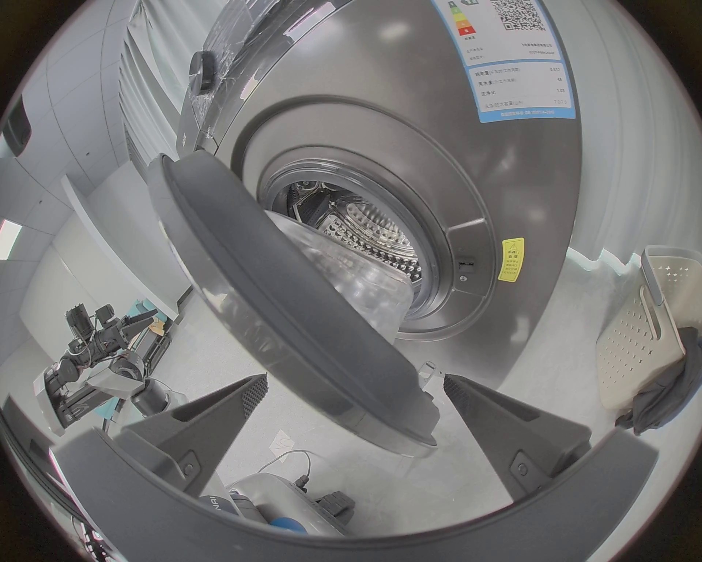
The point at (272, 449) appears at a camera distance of 53.7 cm.
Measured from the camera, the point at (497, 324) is 21.1 cm away.
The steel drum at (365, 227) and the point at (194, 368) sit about 162.1 cm from each other.
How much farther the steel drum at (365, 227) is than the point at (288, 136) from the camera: 44.7 cm.
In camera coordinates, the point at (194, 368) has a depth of 114.0 cm.
